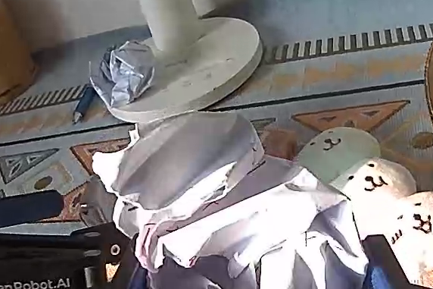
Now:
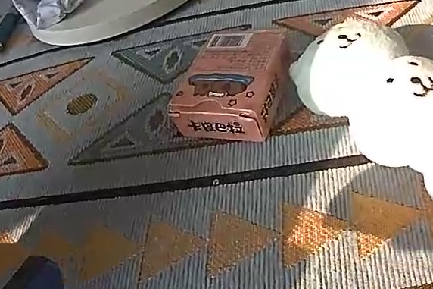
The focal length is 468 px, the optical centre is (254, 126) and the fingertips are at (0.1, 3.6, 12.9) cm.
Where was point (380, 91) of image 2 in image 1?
[343, 185]
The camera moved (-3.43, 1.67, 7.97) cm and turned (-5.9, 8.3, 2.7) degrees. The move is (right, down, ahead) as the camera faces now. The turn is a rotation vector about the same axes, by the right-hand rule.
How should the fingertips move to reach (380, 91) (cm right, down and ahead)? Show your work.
Same point in image 1: (343, 185)
Lens distortion: small
Corrected for the turn = (343, 185) rotated by (5.9, -8.3, -2.7) degrees = (275, 133)
Shift in x = 275 − 380 = -105 px
Pixels from centre = 275 − 254 = 21 px
Depth = (focal length × move right − pixels from centre × move ahead) ÷ shift = (468 × (-3.43) − 21 × 7.97) ÷ (-105) = (-1605.24 − 167.37) ÷ (-105) = -1772.61 ÷ (-105) = 16.9 cm
Right of the camera = (x − centre x) × depth ÷ focal length = (380 − 254) × 16.9 ÷ 468 = 4.5 cm
Down from the camera = (y − centre y) × depth ÷ focal length = (91 − 126) × 16.9 ÷ 468 = -1.3 cm
From the fingertips = (right, down, depth) − fingertips = (4.5, -1.3, 16.9) − (0.1, 3.6, 12.9) = (4.4, -4.9, 4.0) cm
Is that point where the fingertips would close? no
